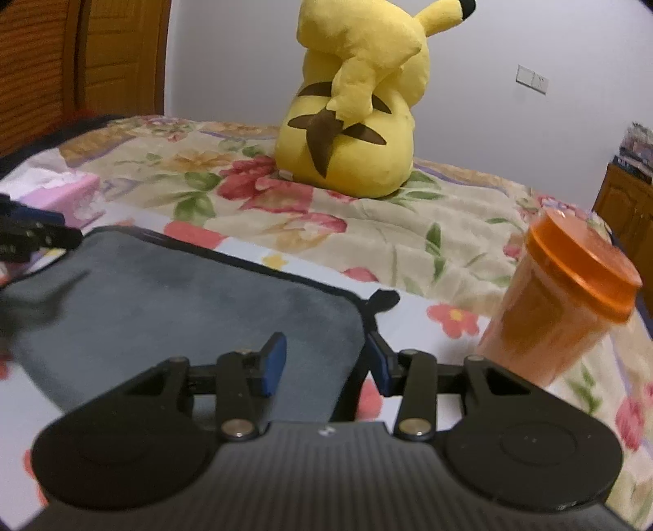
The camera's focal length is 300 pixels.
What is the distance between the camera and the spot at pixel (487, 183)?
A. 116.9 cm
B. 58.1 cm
B.
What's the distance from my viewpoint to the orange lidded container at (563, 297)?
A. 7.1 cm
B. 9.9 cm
B.
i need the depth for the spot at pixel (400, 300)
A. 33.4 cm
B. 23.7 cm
B.
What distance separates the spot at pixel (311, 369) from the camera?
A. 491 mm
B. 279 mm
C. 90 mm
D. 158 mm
D.
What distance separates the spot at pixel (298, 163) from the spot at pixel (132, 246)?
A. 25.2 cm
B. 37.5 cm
A.
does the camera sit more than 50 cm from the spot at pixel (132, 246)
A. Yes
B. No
B.
